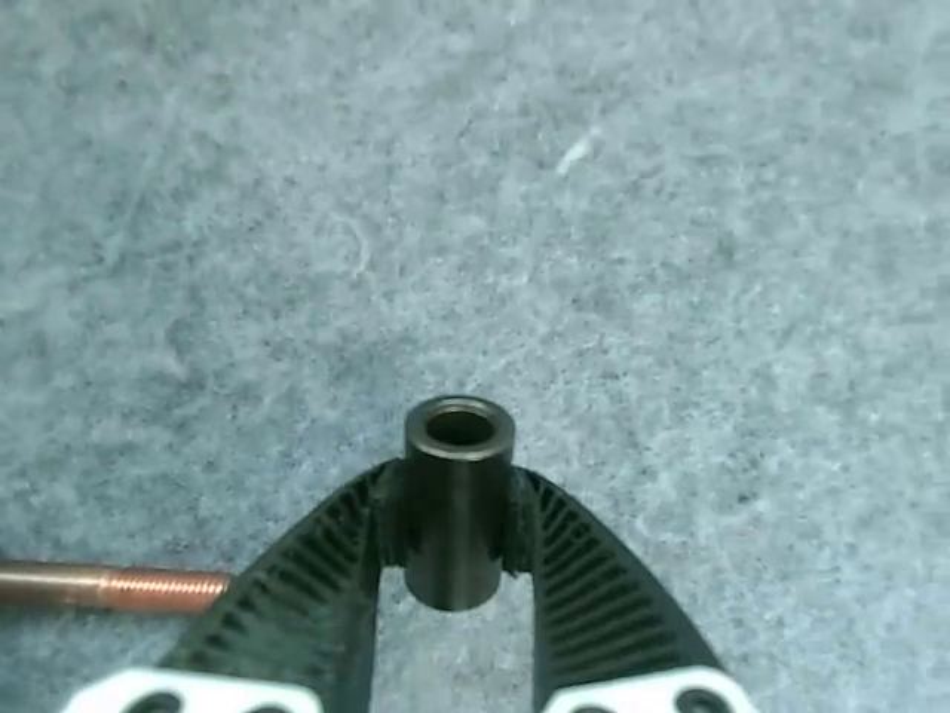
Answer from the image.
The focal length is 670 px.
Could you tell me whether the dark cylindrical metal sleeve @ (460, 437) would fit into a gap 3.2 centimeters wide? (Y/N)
Y

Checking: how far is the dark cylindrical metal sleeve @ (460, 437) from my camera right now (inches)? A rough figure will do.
Depth: 5 inches.

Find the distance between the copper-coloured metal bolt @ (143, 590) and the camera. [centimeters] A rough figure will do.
16 centimeters.

